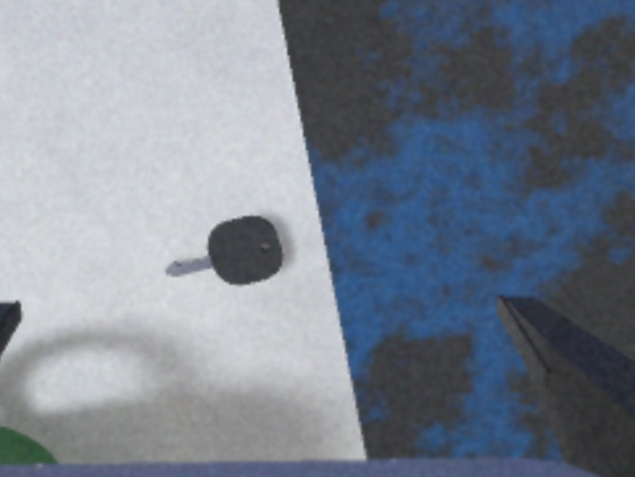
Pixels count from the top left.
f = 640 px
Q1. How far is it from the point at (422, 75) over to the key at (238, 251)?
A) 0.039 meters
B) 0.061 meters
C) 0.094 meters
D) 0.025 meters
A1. C) 0.094 meters

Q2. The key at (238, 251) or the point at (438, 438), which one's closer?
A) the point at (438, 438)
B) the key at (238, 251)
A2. B) the key at (238, 251)

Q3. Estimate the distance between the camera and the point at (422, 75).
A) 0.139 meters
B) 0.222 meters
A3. B) 0.222 meters

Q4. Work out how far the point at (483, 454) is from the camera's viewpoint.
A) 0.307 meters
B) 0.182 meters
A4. A) 0.307 meters

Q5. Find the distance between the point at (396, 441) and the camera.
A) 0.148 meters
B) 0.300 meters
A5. B) 0.300 meters

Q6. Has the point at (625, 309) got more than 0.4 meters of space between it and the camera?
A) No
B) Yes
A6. A) No

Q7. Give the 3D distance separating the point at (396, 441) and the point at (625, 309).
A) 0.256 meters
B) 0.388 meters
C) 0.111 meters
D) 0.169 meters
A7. C) 0.111 meters

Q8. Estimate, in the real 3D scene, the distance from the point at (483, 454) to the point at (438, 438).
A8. 0.023 meters

